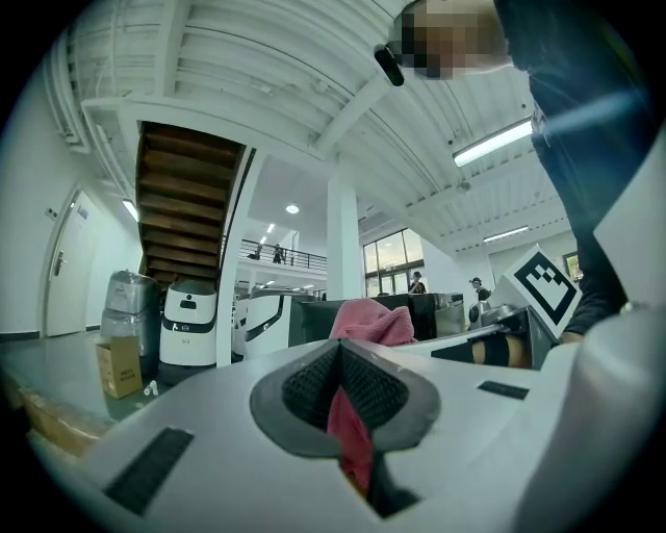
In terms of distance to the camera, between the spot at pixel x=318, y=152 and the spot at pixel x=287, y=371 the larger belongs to the spot at pixel x=318, y=152.
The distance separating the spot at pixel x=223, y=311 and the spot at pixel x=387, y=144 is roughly 2.26 m.
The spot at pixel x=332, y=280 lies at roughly 1.41 m from the camera.
